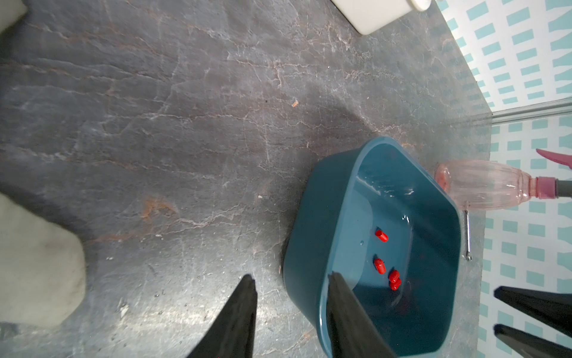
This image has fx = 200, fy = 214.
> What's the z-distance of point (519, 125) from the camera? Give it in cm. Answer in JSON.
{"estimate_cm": 63.2}
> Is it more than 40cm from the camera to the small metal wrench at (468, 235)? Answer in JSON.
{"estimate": true}
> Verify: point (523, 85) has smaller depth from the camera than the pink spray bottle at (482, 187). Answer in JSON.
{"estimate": false}
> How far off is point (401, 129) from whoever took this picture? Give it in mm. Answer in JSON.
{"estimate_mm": 306}
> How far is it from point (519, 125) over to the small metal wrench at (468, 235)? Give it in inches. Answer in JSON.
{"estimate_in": 17.3}
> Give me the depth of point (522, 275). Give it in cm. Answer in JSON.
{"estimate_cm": 54.5}
